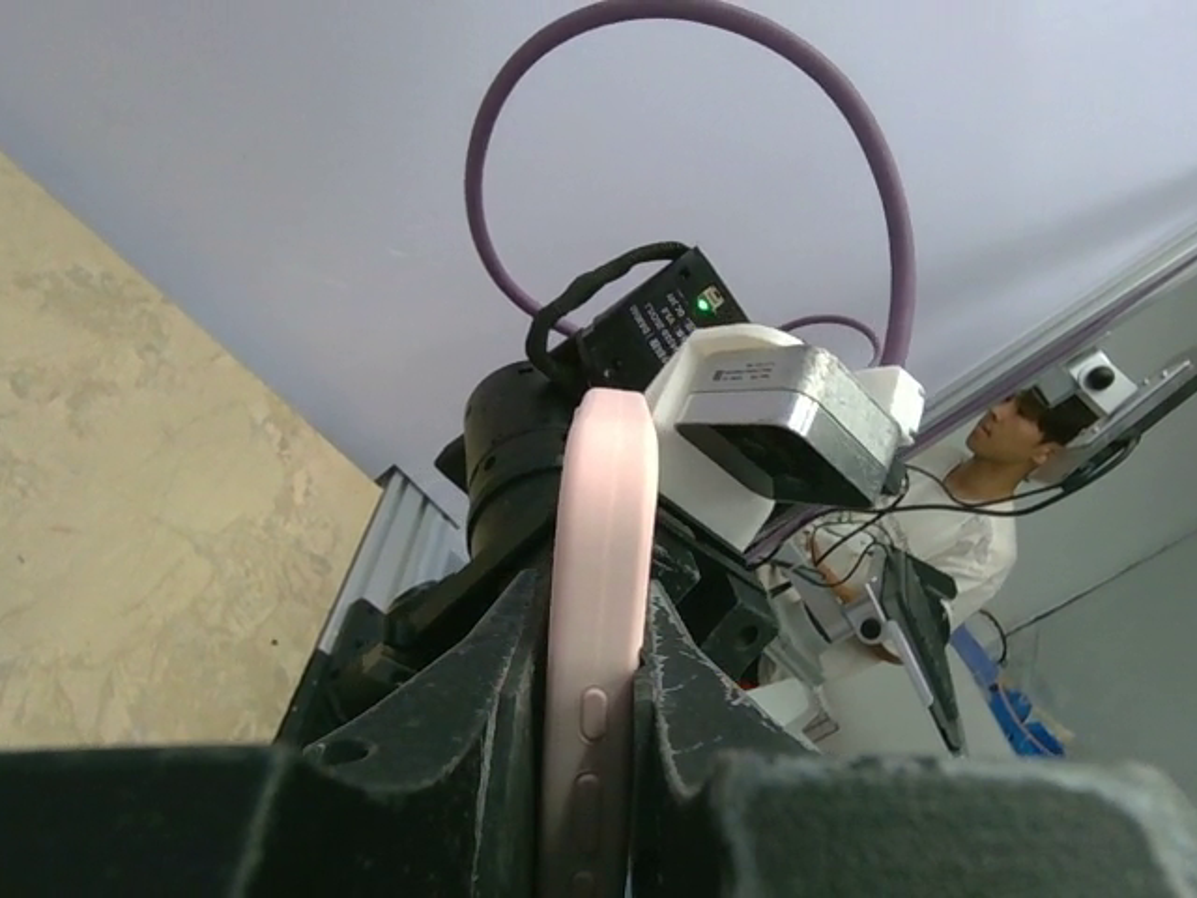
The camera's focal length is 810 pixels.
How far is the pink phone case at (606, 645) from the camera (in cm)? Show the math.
Physical size ≈ 1.2 cm
Endpoints: (548, 641), (641, 648)
Size in pixels = √((641 − 548)² + (648 − 641)²) = 93 px
Distance from the camera = focal length × physical size ÷ size in pixels = 810 × 1.2 ÷ 93 = 10.5 cm
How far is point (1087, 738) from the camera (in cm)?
273.4
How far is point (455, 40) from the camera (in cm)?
65.4
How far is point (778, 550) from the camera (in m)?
0.92
